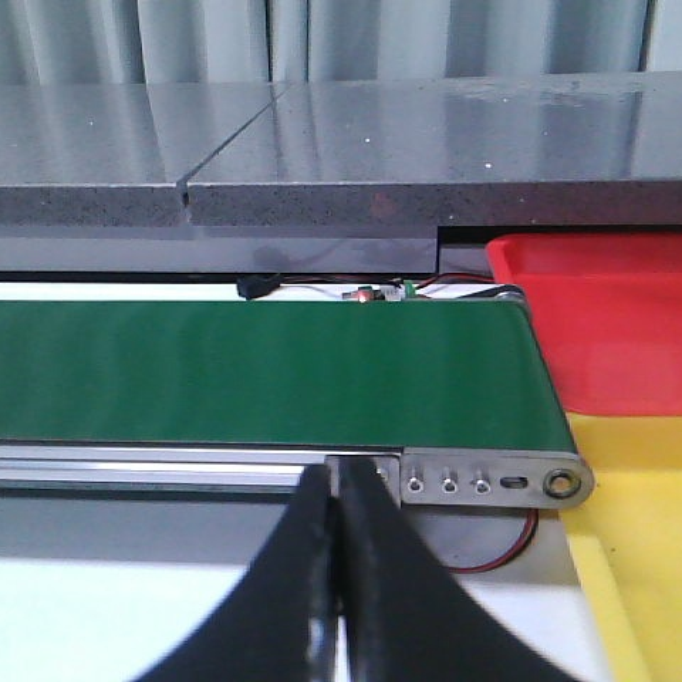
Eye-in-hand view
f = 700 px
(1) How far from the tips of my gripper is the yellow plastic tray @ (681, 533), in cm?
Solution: Roughly 29.4 cm.
